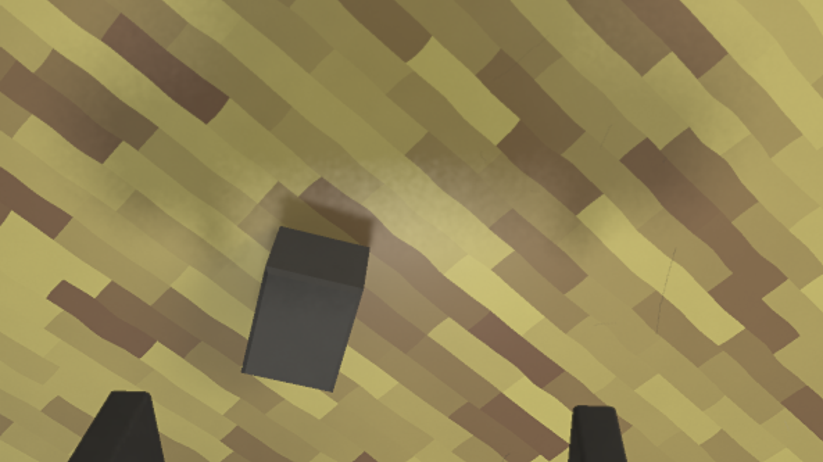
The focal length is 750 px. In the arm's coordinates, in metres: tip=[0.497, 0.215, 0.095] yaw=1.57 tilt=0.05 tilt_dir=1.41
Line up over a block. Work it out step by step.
Block: pixel (306, 310)
Spot straight below the gripper: (381, 281)
Gap right in the picture ≈ -0.016 m
Gap up in the picture ≈ 0.006 m (measured parallel to the ground, though from here the point appears below the landing spot)
Picture right, in the arm's axes = (cos(yaw), sin(yaw)) = (cos(1.57), sin(1.57)) = (0.001, 1.000)
Picture up, in the arm's axes = (-sin(yaw), cos(yaw)) = (-1.000, 0.001)
Move = gap right × picture right + gap up × picture up = -0.016 × (0.001, 1.000) + 0.006 × (-1.000, 0.001) = (-0.006, -0.016) m
Target = tip + move = (0.497, 0.215) + (-0.006, -0.016) = (0.491, 0.199) m
Length of the move = √((-0.006)² + (-0.016)²) = 0.017 m
Lined up already (within 0.02 m)? 0.017 < 0.02, so yes
